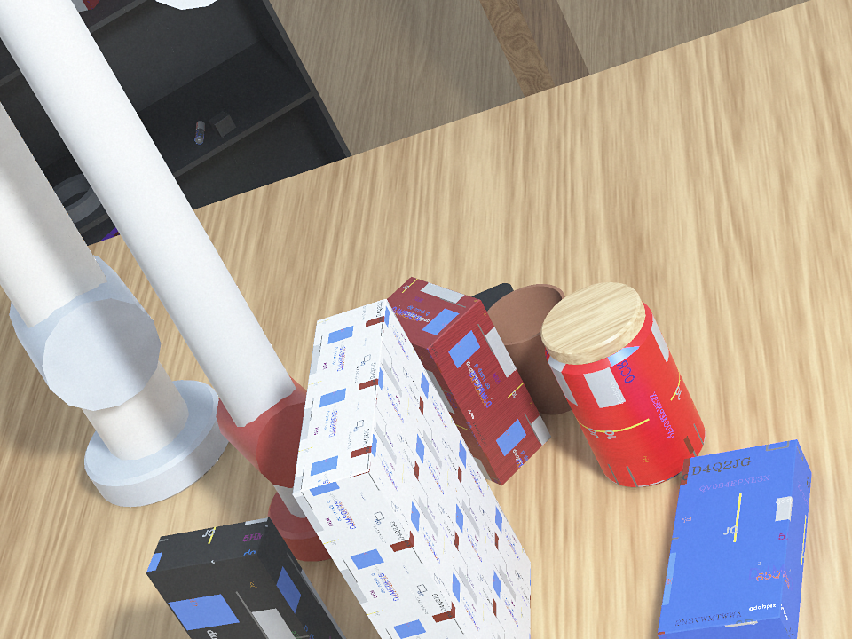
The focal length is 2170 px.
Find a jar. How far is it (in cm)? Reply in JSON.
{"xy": [622, 384], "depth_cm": 165.3}
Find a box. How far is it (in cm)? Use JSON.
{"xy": [403, 491], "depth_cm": 146.2}
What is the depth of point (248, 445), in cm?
175.2
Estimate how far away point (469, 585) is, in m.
1.538
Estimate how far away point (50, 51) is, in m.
1.555
